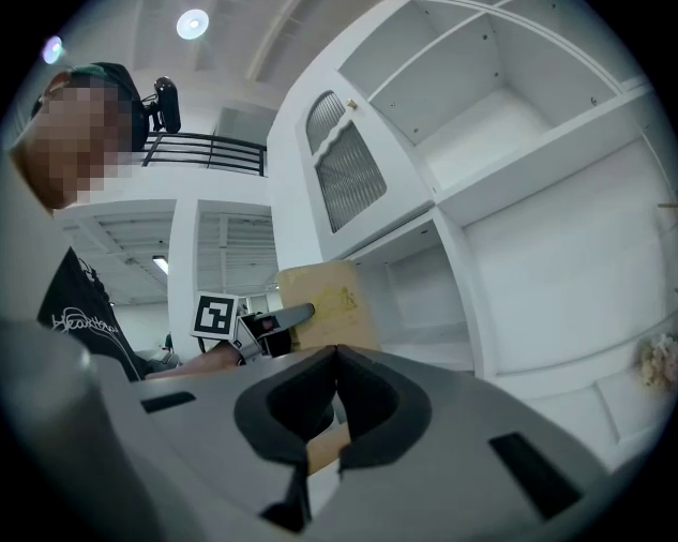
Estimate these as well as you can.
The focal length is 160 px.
A string stretched from the spot at pixel (396, 275) to the spot at pixel (344, 121) would measure 19.1 in.
Measured from the camera, the spot at pixel (210, 213) is 59.6 in away.
The depth at the spot at pixel (344, 121) is 13.0 in.
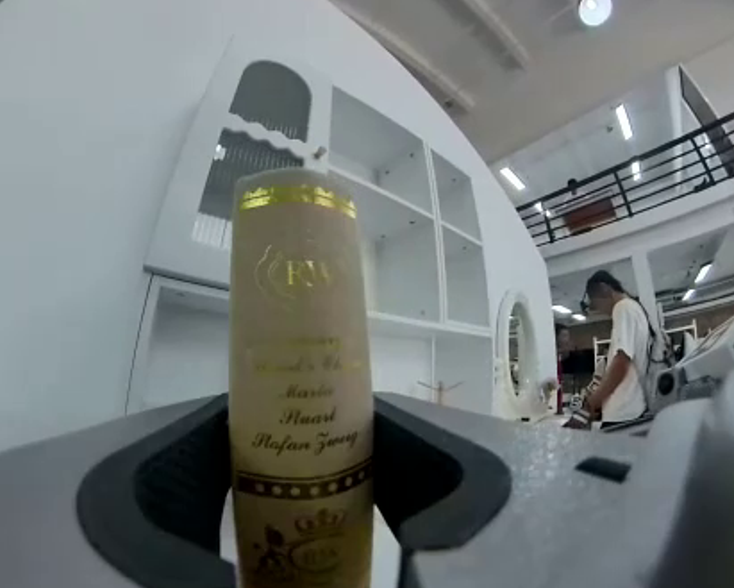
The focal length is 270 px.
A string stretched from the spot at pixel (275, 438) to the spot at pixel (361, 184) would measure 25.5 in.
Measured from the camera, the spot at pixel (363, 36) is 54.7 in away.
The depth at the spot at pixel (275, 438) is 3.1 in.
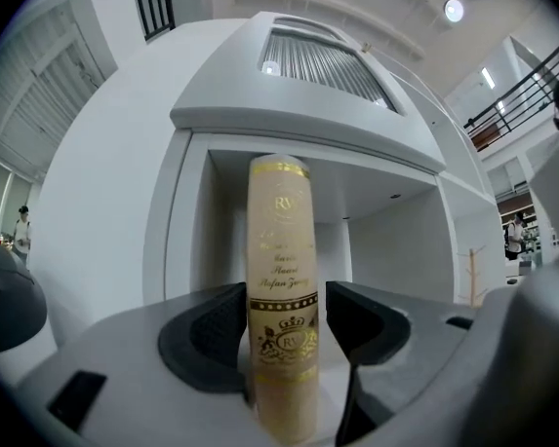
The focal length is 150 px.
A string stretched from the spot at pixel (297, 253) to the spot at pixel (252, 224) would measure 1.2 in.
Measured from the camera, the spot at pixel (333, 113) is 3.5 in away.
The depth at the spot at pixel (366, 142) is 4.0 in.
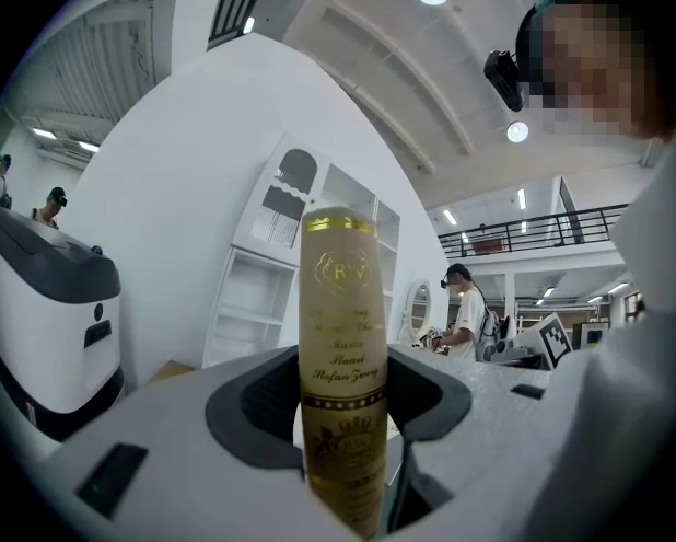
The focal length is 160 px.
A string stretched from the spot at pixel (467, 149) to the spot at pixel (294, 253) would measure 263.2 in.
Measured from the camera, the spot at pixel (440, 218) is 205.9 in away.
The depth at the spot at pixel (294, 253) is 27.7 in.
